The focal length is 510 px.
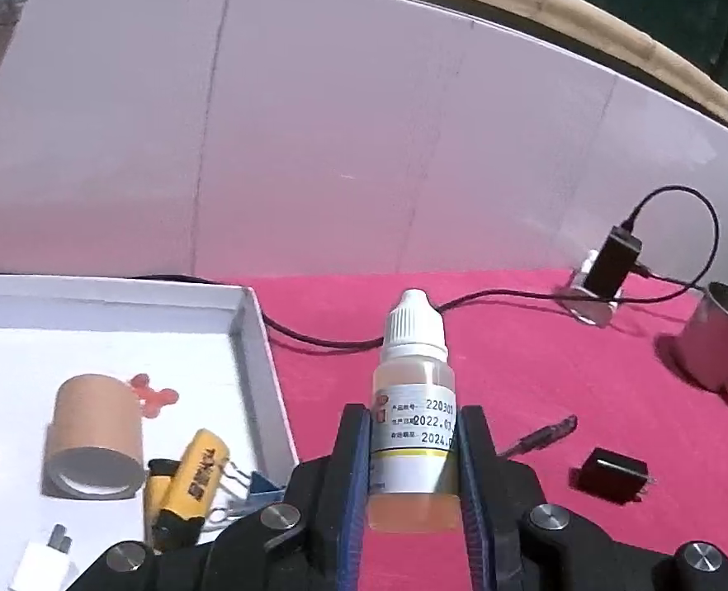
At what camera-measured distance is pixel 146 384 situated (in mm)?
305

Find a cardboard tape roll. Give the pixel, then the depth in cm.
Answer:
(94, 438), 21.0 cm

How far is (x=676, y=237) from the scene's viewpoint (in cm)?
66.6

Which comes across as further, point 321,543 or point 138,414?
point 138,414

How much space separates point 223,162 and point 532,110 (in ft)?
0.94

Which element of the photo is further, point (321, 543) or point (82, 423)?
point (82, 423)

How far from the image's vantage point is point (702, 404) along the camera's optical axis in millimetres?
420

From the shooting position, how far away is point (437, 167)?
1.446ft

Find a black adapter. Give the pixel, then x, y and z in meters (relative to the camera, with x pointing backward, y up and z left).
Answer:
(610,473), at (-0.299, -0.121, -0.165)

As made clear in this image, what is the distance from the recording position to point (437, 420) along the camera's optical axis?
4.27 inches

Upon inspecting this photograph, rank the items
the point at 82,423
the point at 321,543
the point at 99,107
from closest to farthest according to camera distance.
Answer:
1. the point at 321,543
2. the point at 82,423
3. the point at 99,107

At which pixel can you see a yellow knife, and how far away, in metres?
(197, 475), 0.238 metres

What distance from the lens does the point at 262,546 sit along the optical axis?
2.83 inches

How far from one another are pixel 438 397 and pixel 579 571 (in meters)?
0.06

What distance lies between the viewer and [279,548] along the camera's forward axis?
0.07 meters

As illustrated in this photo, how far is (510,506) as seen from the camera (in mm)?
80

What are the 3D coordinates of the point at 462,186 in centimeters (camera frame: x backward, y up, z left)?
(-46.3, 10.2, -9.2)

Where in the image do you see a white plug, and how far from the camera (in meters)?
[40,574], 0.172 meters

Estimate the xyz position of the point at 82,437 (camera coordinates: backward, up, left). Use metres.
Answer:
(-0.207, -0.066, 0.134)

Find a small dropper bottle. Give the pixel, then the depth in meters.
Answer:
(412, 356), 0.117 meters

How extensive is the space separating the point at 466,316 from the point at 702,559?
0.41 metres

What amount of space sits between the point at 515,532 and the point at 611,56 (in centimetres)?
58.2
